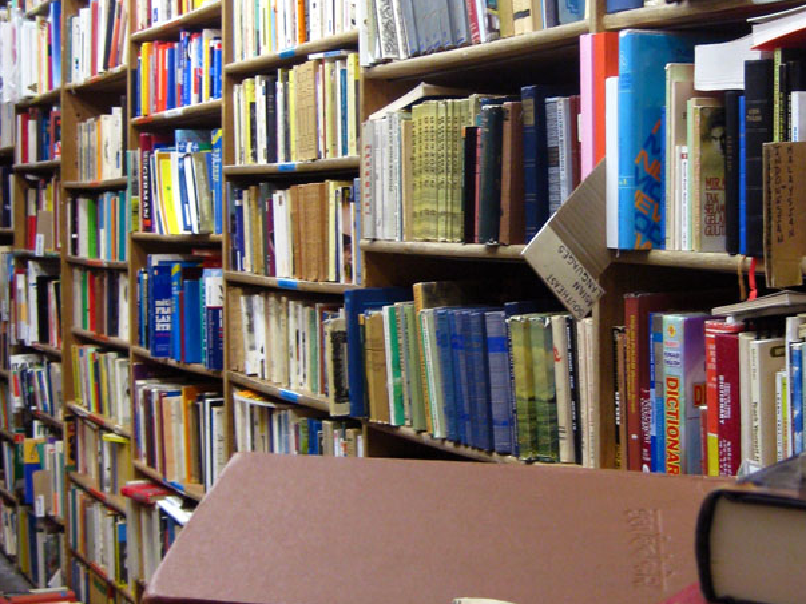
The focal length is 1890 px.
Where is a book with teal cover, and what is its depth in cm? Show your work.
Position in the image: (644, 132)
Opposite edges: (636, 247), (650, 31)
Span in pixels = sqrt((650 - 636)^2 + (247 - 31)^2) = 216 px
True span ≈ 25.2 cm
Distance from the camera = focal length * true span / span in pixels = 1890 * 25.2 / 216 = 220.5 cm
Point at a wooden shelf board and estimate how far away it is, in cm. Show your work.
Position in the image: (480, 51)
Opposite edges: (362, 72), (587, 30)
Span in pixels = sqrt((587 - 362)^2 + (72 - 30)^2) = 229 px
True span ≈ 31.3 cm
Distance from the camera = focal length * true span / span in pixels = 1890 * 31.3 / 229 = 258.3 cm
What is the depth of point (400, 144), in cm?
283.0
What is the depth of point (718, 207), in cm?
214.8
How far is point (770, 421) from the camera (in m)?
2.02
